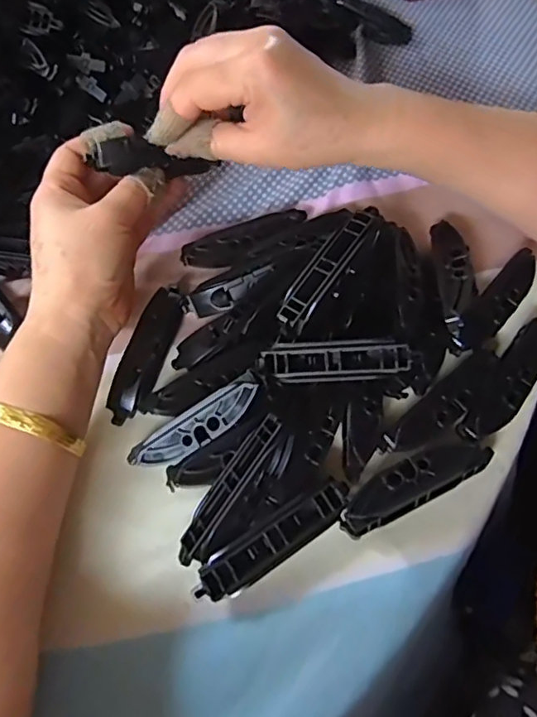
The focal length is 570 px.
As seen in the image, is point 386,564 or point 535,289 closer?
point 386,564

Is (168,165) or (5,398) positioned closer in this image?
(5,398)

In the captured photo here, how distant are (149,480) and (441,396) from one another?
157 millimetres

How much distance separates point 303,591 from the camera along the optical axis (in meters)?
0.290

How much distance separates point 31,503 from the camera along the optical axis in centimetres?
25.8

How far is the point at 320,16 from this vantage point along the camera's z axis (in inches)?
15.71

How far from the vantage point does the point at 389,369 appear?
0.937 feet

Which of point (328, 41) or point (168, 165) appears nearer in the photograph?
point (168, 165)

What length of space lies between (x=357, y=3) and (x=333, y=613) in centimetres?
41.5

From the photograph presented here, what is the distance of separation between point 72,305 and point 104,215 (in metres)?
0.048

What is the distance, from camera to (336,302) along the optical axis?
304 mm

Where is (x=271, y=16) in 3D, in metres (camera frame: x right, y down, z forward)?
(0.003, -0.263, 0.399)

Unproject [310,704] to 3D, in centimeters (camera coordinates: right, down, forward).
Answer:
(1.8, 14.1, 27.4)

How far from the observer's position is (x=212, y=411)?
0.292 m

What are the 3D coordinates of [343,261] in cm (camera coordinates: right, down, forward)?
(3.9, -5.3, 29.6)

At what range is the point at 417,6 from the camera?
43.9 centimetres

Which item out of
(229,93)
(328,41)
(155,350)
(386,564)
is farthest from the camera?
(328,41)

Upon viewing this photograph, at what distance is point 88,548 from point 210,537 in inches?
2.42

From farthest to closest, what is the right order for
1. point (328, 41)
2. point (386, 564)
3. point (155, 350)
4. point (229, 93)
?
point (328, 41) → point (155, 350) → point (386, 564) → point (229, 93)

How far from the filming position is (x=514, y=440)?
1.000ft

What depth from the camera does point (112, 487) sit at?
31.0cm

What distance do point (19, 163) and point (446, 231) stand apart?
27.4 cm

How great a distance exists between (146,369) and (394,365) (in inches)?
5.14
